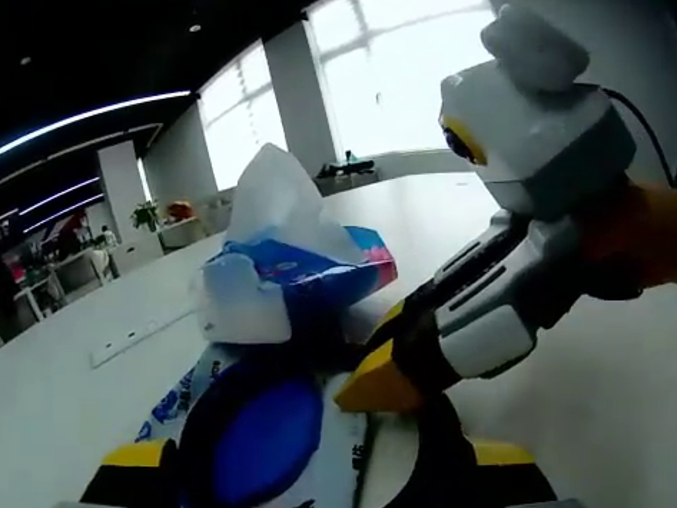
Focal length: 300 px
Along the viewing direction, how far away is the surface at (234, 457)?
=> Depth: 0.111 metres.
Work out how far the surface at (76, 389) is from the surface at (152, 326).
=> Straight line: 0.133 metres.
Order the surface at (405, 387) and the surface at (464, 181) by distance to the camera: which is closest?
=> Pretty sure it's the surface at (405, 387).
How much distance separates the camera from the surface at (152, 326)?
=> Roughly 0.320 metres.
